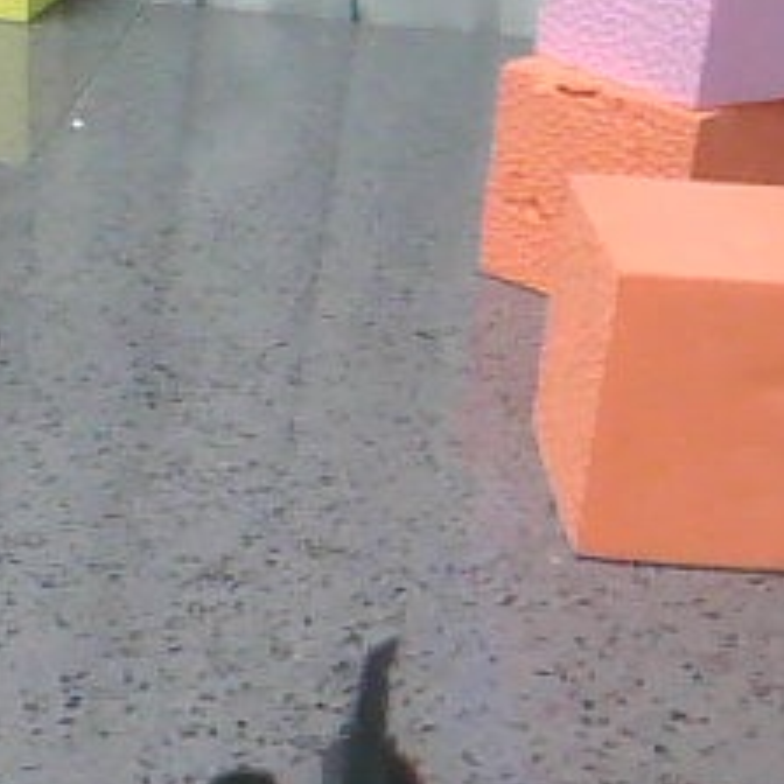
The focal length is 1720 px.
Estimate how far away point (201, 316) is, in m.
0.436
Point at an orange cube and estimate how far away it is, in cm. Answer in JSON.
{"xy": [750, 334], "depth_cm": 31.6}
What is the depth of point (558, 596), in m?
0.323
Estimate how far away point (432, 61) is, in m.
0.698
